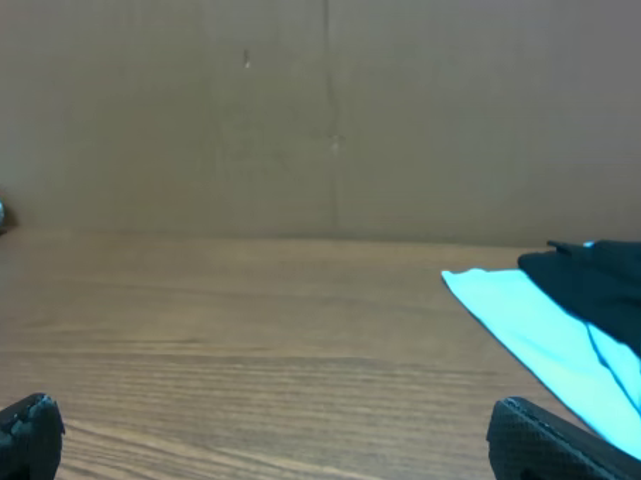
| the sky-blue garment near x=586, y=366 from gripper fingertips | 372 millimetres. |
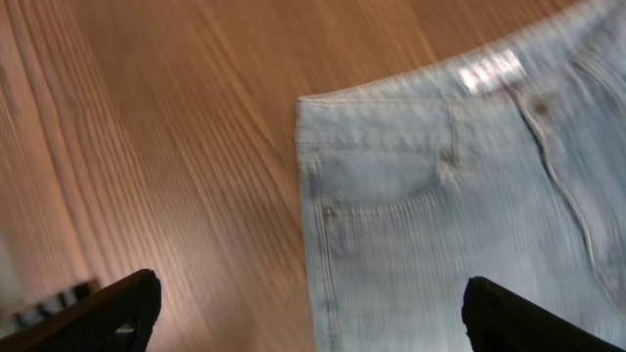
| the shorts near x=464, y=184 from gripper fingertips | 222 millimetres. |
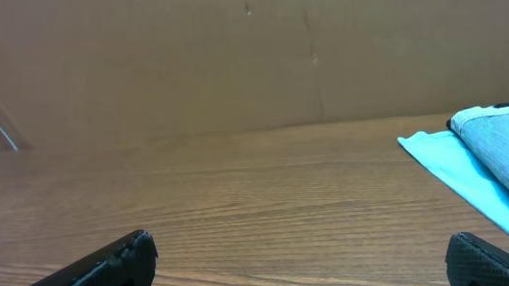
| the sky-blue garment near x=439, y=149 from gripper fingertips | 424 millimetres. |
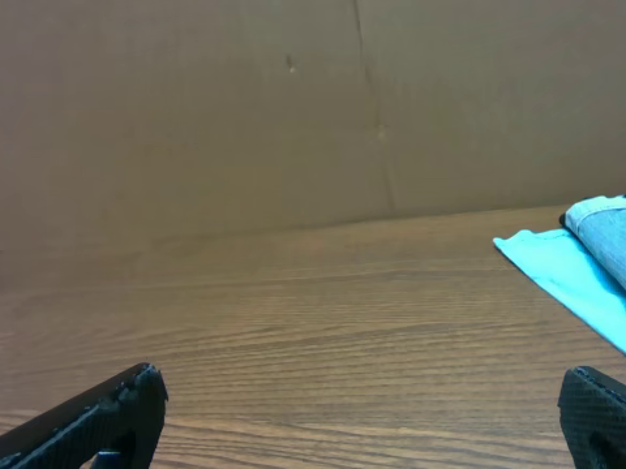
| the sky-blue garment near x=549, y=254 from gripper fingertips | 425 millimetres. |
